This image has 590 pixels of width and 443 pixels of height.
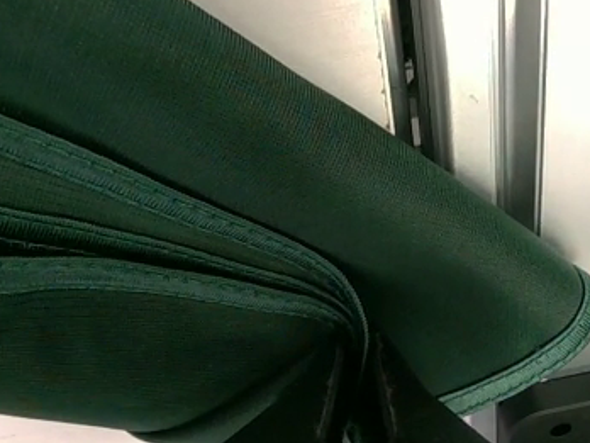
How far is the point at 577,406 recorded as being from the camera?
176mm

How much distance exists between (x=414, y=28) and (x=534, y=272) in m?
0.057

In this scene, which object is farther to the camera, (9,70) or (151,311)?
(151,311)

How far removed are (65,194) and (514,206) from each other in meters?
0.088

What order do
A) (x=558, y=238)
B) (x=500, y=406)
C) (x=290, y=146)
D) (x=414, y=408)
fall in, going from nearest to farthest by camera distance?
(x=414, y=408), (x=290, y=146), (x=558, y=238), (x=500, y=406)

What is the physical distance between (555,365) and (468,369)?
2.0 centimetres

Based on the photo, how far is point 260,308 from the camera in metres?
0.138

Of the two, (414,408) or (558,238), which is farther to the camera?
(558,238)

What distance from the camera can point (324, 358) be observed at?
125mm

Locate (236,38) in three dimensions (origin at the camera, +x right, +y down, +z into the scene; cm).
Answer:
(-0.9, -2.9, 11.1)

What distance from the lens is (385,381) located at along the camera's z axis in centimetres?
11.1

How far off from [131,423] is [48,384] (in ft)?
0.071

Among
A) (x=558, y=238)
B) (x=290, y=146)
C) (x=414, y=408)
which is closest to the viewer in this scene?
(x=414, y=408)

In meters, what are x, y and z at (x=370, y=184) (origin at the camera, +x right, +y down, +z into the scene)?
(0.014, -0.007, 0.124)

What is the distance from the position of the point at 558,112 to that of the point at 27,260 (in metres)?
0.103

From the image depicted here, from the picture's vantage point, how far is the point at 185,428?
6.19 inches

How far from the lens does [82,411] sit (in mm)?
147

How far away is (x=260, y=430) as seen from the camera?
3.54 inches

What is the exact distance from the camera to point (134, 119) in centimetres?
11.9

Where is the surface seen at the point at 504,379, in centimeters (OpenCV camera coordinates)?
(4.9, 3.7, 15.1)

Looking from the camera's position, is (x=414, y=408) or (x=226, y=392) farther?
(x=226, y=392)

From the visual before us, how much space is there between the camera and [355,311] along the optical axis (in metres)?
0.139

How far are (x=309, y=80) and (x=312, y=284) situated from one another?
43mm
